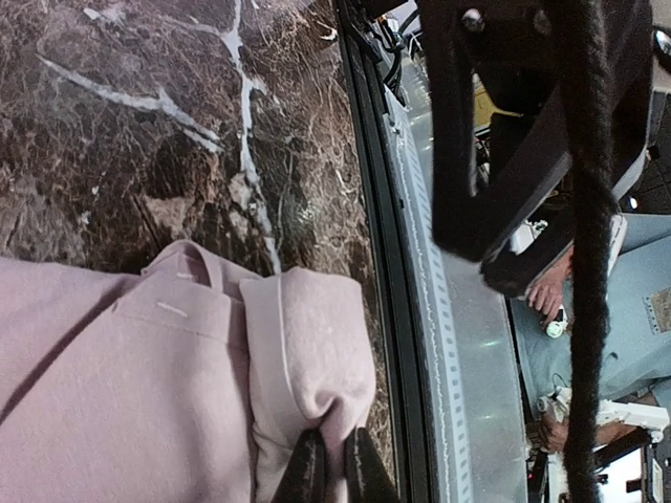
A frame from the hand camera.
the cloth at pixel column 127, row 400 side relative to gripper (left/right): left
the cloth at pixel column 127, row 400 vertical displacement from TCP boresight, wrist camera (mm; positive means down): -30
